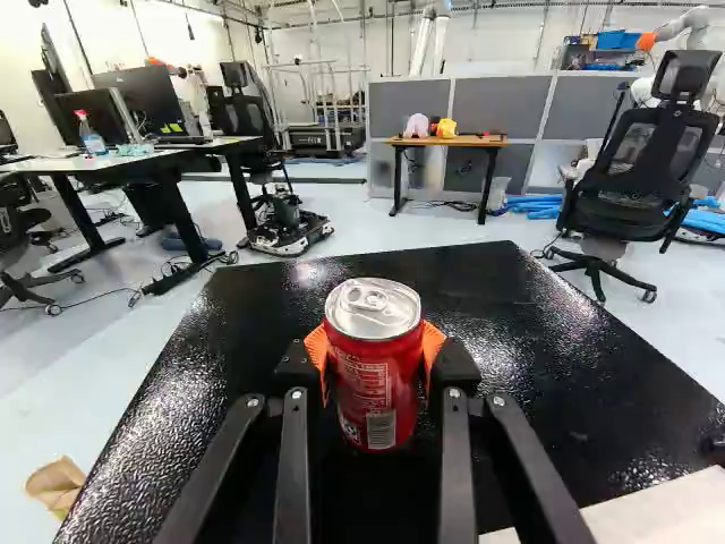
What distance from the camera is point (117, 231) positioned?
8.728 feet

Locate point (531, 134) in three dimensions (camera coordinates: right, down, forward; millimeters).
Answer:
(1487, -1405, 2540)

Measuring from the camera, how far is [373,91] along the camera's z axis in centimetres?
261.7

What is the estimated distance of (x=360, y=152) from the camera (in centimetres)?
566.2

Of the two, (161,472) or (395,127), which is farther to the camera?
(395,127)

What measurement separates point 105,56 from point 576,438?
27.095 ft

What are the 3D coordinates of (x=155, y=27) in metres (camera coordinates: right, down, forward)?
(-4.566, -5.345, 5.416)

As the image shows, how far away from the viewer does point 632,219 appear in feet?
4.520

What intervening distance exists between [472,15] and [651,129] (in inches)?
254.14

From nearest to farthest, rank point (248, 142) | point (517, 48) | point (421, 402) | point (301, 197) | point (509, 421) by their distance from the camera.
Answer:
1. point (509, 421)
2. point (421, 402)
3. point (248, 142)
4. point (301, 197)
5. point (517, 48)

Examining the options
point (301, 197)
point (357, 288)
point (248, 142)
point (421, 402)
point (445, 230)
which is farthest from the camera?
point (301, 197)

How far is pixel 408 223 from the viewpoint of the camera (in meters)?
2.628

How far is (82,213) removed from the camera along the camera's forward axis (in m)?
2.064

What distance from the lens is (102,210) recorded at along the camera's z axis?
3.080 m

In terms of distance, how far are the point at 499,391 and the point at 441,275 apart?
0.584ft

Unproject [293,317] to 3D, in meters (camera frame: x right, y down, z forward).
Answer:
(-0.089, 0.039, 0.302)

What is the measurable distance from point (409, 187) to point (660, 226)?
2.119 metres

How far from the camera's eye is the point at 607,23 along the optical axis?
5.050 meters

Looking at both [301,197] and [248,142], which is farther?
[301,197]

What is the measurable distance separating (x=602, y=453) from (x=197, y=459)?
271 mm

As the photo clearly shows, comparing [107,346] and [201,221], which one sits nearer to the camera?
[107,346]

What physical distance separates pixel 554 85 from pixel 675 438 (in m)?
3.106

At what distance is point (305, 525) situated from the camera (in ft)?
0.260
